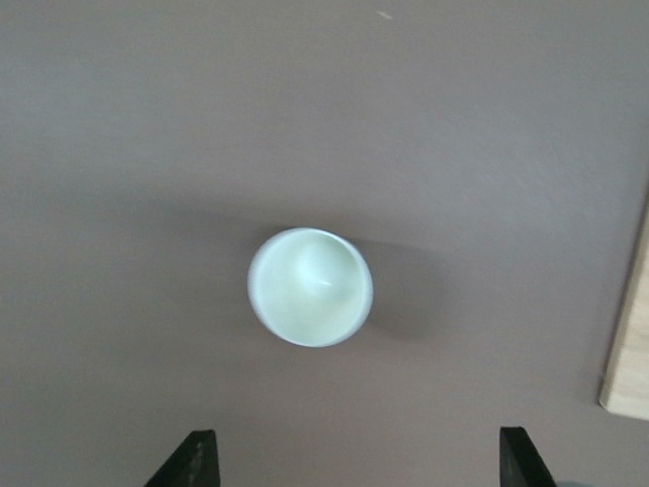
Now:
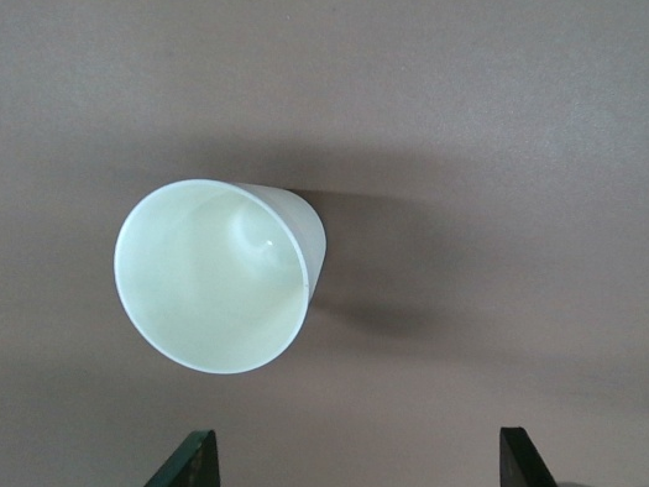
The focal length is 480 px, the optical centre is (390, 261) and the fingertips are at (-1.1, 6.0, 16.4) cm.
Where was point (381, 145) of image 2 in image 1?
[403, 211]
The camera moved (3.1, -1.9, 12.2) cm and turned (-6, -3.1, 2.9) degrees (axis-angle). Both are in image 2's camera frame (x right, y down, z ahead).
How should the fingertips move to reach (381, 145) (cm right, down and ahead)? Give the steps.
Same point in image 1: (403, 211)
Lens distortion: small
Corrected for the turn = (403, 211) rotated by (6, 3.1, -2.9) degrees = (426, 158)
Disparity in x = 426 - 381 = 45 px
Pixels from centre = 426 - 390 = 36 px
Depth = (focal length * move right - pixels from centre * move ahead) / disparity = (480 * 3.1 - 36 * 12.2) / 45 = (1488 - 439.2) / 45 = 1048.8 / 45 = 23.3 cm
Right of the camera = (x - centre x) * depth / focal length = (381 - 390) * 23.3 / 480 = -0.4 cm
Down from the camera = (y - centre y) * depth / focal length = (145 - 261) * 23.3 / 480 = -5.6 cm
Offset = (right, down, depth) - fingertips = (-0.4, -5.6, 23.3) - (-1.1, 6.0, 16.4) = (0.7, -11.6, 6.9) cm
Between the fingers? no
